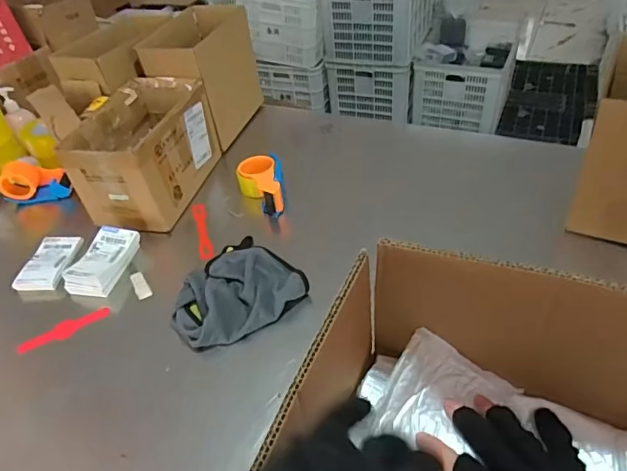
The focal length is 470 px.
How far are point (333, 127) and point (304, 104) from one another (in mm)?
1135

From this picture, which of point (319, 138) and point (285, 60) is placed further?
point (285, 60)

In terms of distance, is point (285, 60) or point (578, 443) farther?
point (285, 60)

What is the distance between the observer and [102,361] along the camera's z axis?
79.2 centimetres

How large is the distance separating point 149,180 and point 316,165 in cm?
42.1

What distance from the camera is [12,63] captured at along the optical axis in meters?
1.156

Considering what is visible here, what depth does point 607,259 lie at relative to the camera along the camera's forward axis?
2.591 ft

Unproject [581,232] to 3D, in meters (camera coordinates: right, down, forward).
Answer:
(0.463, -0.006, 0.809)

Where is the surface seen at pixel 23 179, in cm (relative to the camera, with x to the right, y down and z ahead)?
(-65.7, -12.6, 106.3)

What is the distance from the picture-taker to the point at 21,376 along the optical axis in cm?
74.0

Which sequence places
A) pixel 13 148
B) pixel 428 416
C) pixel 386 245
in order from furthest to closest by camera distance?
pixel 13 148 > pixel 428 416 > pixel 386 245

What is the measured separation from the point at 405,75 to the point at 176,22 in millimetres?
1243

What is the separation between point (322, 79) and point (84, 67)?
4.422ft

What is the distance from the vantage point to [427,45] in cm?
204.6

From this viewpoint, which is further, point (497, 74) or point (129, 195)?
point (497, 74)

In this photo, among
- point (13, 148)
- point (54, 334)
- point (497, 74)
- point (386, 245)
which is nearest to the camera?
point (386, 245)

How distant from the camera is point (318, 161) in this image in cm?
115.0

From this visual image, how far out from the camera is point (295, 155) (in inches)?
47.59

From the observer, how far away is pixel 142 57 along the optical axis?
101.4cm

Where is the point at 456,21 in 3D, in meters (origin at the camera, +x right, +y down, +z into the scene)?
(0.666, -0.997, 2.189)

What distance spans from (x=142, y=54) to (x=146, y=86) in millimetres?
67

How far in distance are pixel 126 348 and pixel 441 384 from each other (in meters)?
0.605

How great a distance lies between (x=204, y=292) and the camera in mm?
779
